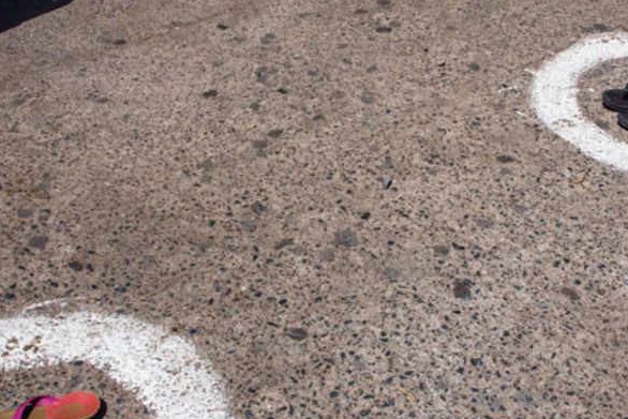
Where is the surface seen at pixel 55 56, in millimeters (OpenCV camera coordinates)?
(-1083, -655, 3808)

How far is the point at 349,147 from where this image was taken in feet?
10.6

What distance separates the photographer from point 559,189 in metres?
2.99

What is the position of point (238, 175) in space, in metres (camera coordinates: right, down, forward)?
(-0.26, -0.12, 3.11)

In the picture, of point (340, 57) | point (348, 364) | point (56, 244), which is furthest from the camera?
point (340, 57)

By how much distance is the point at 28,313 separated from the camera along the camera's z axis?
2645 mm

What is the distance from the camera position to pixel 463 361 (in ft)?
7.93

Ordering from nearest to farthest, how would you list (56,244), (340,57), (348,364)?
(348,364) < (56,244) < (340,57)

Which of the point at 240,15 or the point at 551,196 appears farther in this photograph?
the point at 240,15

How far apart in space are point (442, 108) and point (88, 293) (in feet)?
4.93

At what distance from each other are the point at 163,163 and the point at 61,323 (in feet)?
2.55

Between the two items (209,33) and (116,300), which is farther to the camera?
(209,33)

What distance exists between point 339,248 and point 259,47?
134 cm

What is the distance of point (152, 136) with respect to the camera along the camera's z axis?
3.31 m

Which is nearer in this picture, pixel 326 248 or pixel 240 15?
pixel 326 248

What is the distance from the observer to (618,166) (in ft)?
10.1

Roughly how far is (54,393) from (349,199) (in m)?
1.10

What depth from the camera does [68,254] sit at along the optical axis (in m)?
2.84

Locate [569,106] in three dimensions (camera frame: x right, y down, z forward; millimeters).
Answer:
(1028, -413, 3379)

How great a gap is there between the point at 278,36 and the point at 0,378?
1.98 metres

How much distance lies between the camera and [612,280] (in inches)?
104

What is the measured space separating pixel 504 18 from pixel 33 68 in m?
2.08

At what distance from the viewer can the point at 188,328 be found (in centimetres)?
256
